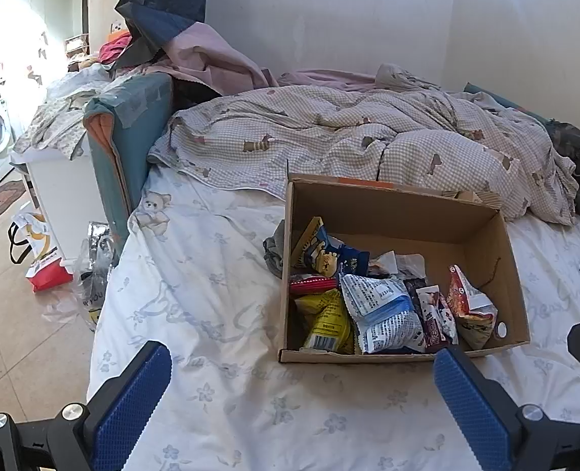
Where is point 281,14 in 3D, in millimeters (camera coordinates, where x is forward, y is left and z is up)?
(1361, 58, 1180)

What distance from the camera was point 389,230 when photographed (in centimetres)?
41.0

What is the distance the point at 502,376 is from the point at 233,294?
377mm

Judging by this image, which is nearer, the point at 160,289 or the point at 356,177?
the point at 160,289

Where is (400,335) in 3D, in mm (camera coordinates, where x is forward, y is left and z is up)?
(273, -105, -94)

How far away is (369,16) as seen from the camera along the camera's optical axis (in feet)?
4.565

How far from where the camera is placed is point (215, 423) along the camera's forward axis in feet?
0.841

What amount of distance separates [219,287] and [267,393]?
16.8 cm

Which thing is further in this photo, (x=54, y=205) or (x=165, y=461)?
(x=54, y=205)

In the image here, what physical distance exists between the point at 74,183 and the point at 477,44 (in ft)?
6.424

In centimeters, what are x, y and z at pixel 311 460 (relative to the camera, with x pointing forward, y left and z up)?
(23.5, -1.8, -20.9)

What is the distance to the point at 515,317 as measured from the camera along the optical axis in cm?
28.9

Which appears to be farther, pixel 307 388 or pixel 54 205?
pixel 54 205

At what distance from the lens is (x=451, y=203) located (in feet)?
1.135

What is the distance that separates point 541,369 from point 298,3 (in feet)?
5.843

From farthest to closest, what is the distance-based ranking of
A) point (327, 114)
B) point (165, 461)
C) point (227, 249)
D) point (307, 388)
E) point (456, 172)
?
point (327, 114) → point (456, 172) → point (227, 249) → point (307, 388) → point (165, 461)

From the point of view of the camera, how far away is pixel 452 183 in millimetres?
537

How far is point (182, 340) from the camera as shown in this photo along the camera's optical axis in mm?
330

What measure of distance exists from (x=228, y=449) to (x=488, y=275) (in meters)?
0.379

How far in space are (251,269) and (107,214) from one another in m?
0.352

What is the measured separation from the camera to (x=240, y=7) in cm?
130.9

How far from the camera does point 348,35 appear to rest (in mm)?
1453

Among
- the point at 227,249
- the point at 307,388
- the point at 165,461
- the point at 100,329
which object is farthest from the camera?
the point at 227,249
